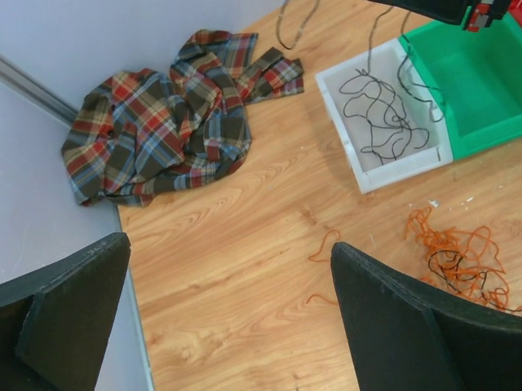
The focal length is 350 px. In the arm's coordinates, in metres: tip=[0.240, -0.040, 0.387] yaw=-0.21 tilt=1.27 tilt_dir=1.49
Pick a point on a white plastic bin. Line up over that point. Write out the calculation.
White plastic bin: at (376, 173)
Where the gripper would land: (344, 308)
Gap right in the image ≈ 0.063 m
Gap up in the image ≈ 0.169 m
Image right, in the arm's axes = (cos(yaw), sin(yaw)) = (cos(-0.21), sin(-0.21)) = (0.978, -0.208)
Image up, in the arm's axes = (-sin(yaw), cos(yaw)) = (0.208, 0.978)
Move = gap right · image right + gap up · image up = 0.063 · (0.978, -0.208) + 0.169 · (0.208, 0.978) = (0.097, 0.152) m
New position = tip + move = (0.240, -0.040) + (0.097, 0.152) = (0.337, 0.112) m
Distance to move = √(0.097² + 0.152²) = 0.180 m
Lined up to begin with (within 0.02 m)? 0.180 ≥ 0.02, so no
